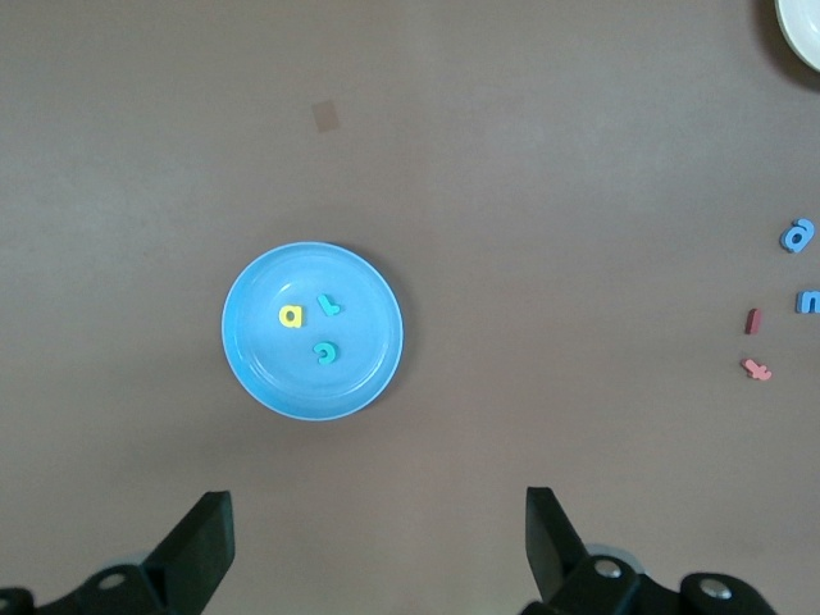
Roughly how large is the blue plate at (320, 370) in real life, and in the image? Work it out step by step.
Real size ≈ 19.8 cm
Edge pixels: (222, 331), (402, 331)
Size in pixels = 402 - 222 = 180 px
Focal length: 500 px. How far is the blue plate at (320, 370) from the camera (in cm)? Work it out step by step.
Depth = focal length · real size / size in pixels = 500 · 19.8 / 180 = 55.0 cm
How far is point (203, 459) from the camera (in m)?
0.596
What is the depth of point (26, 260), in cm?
55.9
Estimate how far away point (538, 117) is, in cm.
51.9
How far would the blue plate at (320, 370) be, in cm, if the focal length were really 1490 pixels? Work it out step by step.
Depth = focal length · real size / size in pixels = 1490 · 19.8 / 180 = 163.9 cm
